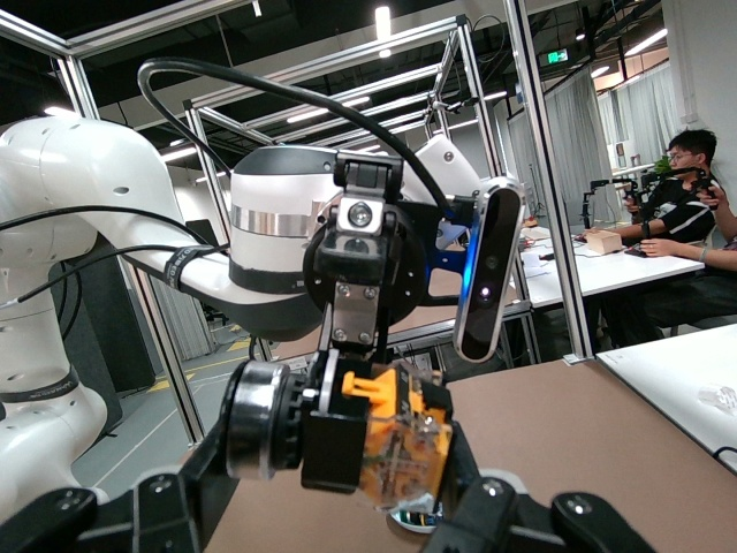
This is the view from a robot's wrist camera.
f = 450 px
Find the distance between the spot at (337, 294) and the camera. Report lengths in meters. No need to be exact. 0.22
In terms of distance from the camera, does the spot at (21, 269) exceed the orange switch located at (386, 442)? Yes
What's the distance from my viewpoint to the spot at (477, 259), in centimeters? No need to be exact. 24
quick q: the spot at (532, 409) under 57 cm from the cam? No
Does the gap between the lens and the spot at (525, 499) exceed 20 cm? No
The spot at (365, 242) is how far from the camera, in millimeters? 202
